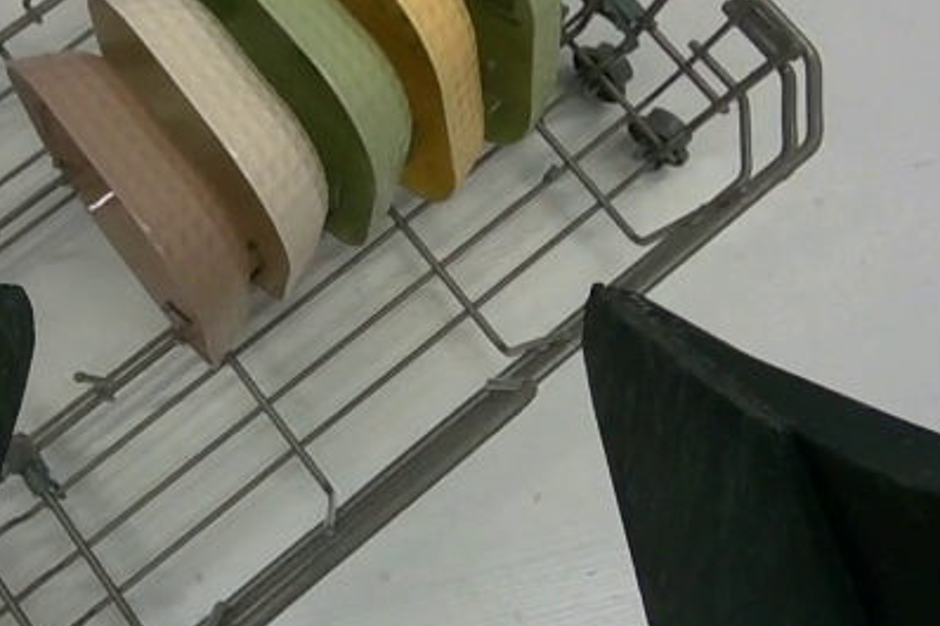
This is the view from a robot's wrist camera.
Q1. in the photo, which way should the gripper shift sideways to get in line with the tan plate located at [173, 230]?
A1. left

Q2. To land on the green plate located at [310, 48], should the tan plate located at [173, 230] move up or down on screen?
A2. up

